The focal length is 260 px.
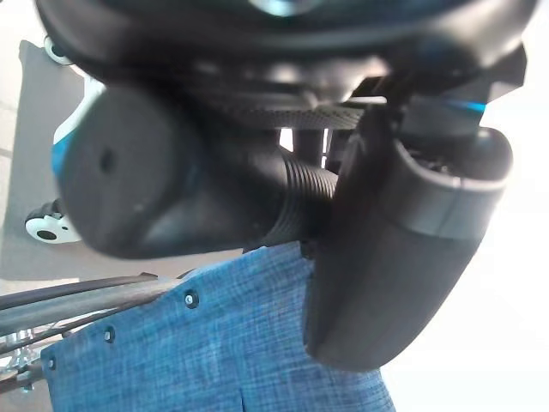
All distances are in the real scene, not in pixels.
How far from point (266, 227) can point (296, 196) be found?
14 mm

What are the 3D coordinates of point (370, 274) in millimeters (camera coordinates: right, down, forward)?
(23, 16, 72)

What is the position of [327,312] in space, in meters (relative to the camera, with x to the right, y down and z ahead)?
(0.013, 0.033, 0.087)

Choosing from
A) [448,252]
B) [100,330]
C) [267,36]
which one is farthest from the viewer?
[100,330]

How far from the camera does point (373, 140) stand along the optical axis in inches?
2.39

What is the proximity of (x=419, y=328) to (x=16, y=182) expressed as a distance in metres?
0.876

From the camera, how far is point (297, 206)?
0.074 m

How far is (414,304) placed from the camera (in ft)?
0.240

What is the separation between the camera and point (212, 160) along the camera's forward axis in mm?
51

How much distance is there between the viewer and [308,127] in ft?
0.291

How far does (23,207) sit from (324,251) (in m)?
0.824

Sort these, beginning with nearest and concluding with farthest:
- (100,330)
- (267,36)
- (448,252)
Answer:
(267,36), (448,252), (100,330)

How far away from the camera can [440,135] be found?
0.058 m

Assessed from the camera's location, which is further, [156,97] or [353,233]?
[353,233]

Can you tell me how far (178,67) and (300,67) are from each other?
0.024m

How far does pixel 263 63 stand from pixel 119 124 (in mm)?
29

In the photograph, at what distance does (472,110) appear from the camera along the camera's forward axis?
0.186 feet

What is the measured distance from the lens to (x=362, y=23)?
0.041 m

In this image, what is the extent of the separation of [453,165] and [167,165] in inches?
2.35

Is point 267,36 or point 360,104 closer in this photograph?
point 267,36

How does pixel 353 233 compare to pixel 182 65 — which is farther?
pixel 353 233

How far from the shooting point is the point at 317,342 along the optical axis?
94mm

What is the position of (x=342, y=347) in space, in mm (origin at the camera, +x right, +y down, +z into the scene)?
(19, 45, 89)
